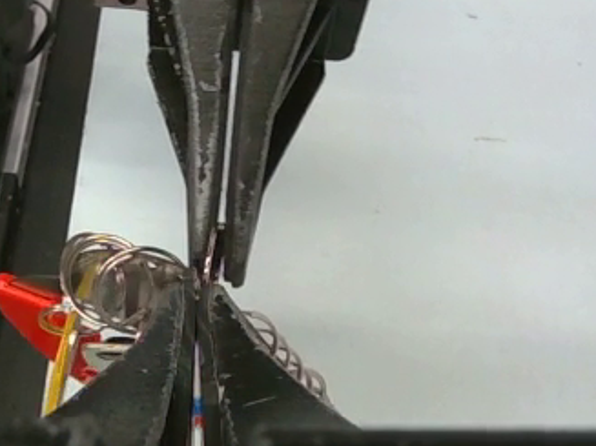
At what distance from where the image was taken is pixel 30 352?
1.361 ft

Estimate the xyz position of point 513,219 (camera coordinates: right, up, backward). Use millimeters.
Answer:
(155, 3, -543)

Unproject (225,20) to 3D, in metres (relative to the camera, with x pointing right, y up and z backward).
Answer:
(-0.016, 0.045, -0.156)

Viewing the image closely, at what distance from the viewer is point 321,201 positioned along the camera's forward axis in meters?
0.517

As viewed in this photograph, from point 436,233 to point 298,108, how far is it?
34.0 centimetres

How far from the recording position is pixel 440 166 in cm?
55.6

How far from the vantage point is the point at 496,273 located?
515 mm

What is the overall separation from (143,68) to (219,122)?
0.416m

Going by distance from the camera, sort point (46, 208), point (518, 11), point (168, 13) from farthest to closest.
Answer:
point (518, 11) > point (46, 208) > point (168, 13)

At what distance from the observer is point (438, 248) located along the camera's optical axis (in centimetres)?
51.6

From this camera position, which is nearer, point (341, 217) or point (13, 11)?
point (13, 11)

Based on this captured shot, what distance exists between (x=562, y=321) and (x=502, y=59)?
0.801 feet

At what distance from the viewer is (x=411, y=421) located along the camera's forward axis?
1.453 ft

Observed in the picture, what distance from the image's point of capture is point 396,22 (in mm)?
634

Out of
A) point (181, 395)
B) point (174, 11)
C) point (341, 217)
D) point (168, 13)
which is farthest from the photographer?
point (341, 217)

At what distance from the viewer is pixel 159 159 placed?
0.507 metres

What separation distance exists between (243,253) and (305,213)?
0.339 meters

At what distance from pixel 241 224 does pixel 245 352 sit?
6.5 cm

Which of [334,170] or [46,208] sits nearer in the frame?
[46,208]

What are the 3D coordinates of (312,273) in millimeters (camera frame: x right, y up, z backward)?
(9, -34, -483)

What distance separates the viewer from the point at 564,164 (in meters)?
0.583
